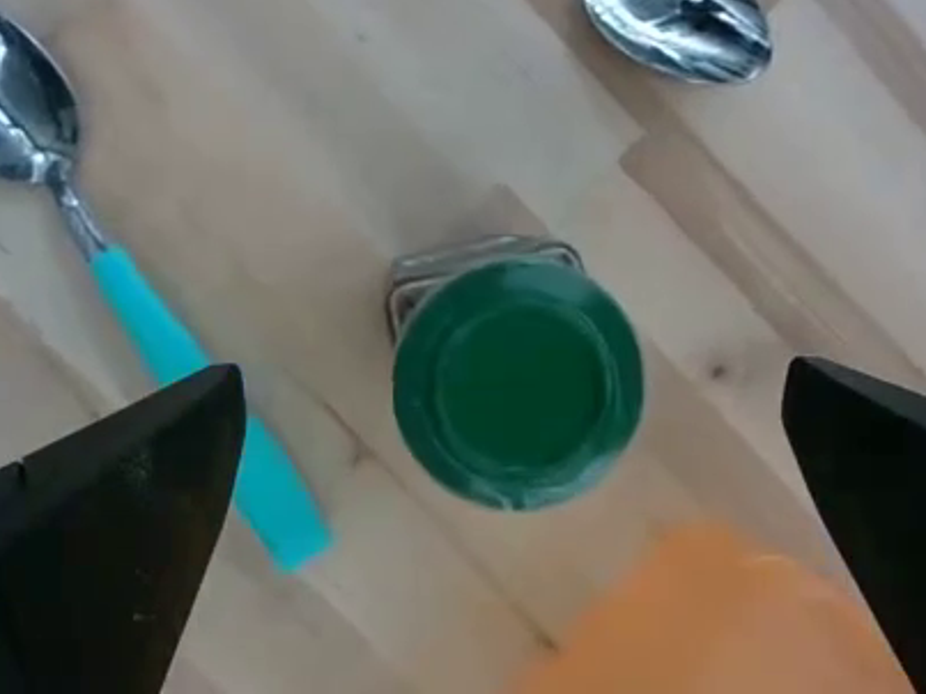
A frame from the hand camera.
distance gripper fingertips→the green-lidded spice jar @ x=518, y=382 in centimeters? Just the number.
2.1
